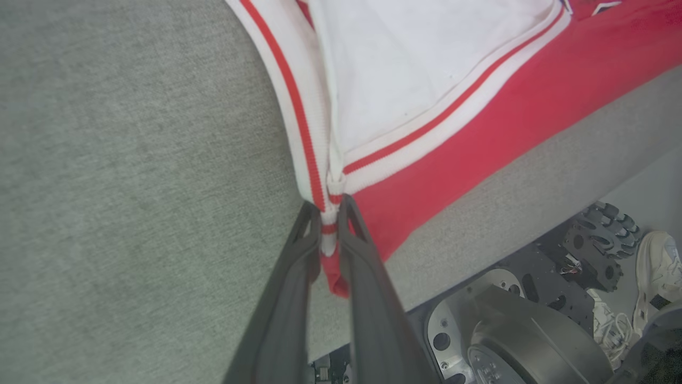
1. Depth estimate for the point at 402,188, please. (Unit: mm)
about 138 mm
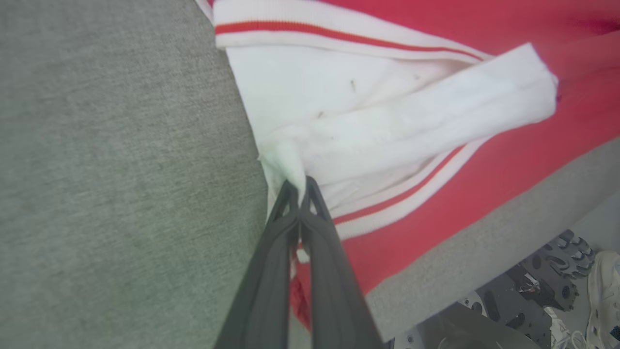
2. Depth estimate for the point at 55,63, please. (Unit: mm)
about 93 mm
